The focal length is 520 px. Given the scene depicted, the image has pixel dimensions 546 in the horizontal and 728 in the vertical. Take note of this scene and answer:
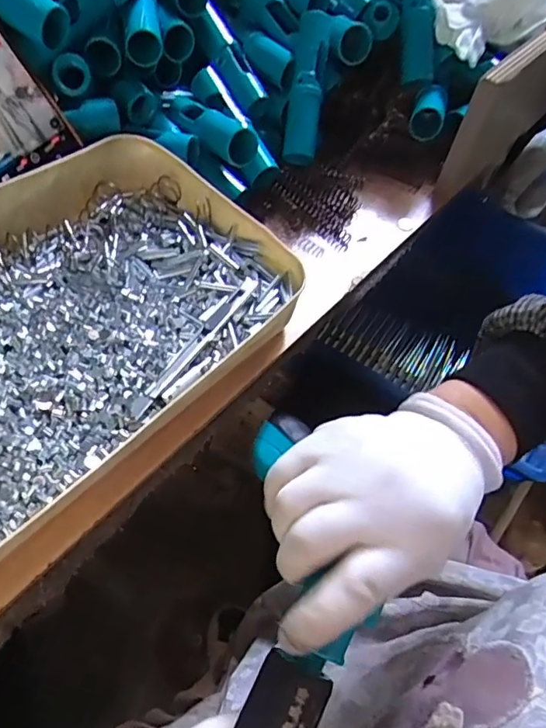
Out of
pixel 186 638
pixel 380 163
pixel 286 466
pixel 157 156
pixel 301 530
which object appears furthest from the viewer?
pixel 186 638

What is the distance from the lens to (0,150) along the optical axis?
15.14 inches

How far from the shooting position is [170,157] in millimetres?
437

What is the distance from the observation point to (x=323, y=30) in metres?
0.480

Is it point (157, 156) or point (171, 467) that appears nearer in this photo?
point (171, 467)

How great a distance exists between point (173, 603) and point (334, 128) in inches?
28.84

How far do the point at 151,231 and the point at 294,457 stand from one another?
25.8cm

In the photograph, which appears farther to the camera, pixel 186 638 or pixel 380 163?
pixel 186 638

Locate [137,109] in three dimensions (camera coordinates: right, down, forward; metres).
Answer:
(-0.118, -0.214, 0.457)

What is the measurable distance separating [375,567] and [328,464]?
0.168 ft

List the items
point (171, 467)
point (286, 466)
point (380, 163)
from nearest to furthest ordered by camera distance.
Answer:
1. point (286, 466)
2. point (171, 467)
3. point (380, 163)

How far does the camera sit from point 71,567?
0.986 feet

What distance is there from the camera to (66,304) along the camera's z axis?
357 mm

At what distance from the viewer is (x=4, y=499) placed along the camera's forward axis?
0.859 ft

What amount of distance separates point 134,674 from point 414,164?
0.757 metres

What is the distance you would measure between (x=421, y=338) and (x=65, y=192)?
514mm

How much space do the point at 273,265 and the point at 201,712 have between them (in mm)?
406

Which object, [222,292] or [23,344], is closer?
[23,344]

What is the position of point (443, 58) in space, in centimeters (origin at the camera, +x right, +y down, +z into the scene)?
(15.8, -28.6, 53.4)

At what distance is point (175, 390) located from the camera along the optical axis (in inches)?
12.63

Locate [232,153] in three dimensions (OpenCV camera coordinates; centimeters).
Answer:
(-3.6, -16.9, 44.1)

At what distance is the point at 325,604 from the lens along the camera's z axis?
220mm

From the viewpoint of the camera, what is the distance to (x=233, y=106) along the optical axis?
495 mm
